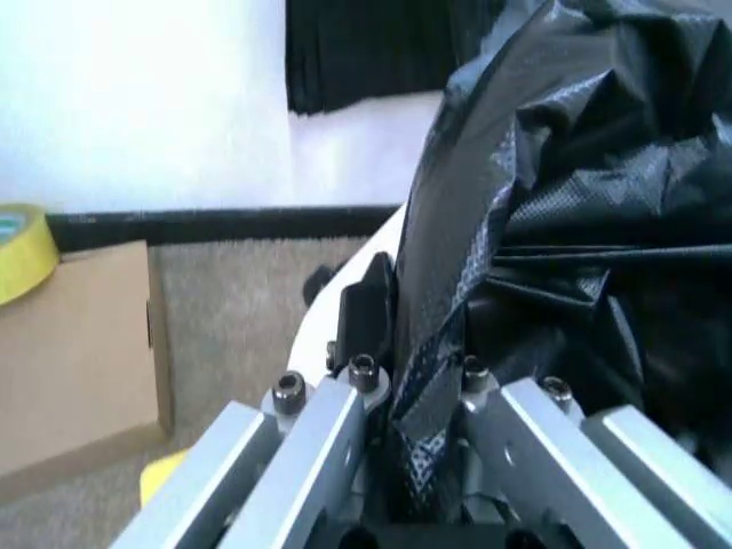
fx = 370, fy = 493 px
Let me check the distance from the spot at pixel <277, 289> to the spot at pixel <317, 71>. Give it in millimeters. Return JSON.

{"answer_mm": 265}

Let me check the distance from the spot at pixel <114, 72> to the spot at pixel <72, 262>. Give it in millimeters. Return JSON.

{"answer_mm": 190}

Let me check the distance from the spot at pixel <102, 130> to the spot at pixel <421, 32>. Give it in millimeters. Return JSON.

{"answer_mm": 368}

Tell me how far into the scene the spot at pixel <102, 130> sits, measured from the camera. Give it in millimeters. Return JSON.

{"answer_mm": 421}

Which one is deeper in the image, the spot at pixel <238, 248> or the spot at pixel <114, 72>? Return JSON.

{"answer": "spot at pixel <238, 248>"}

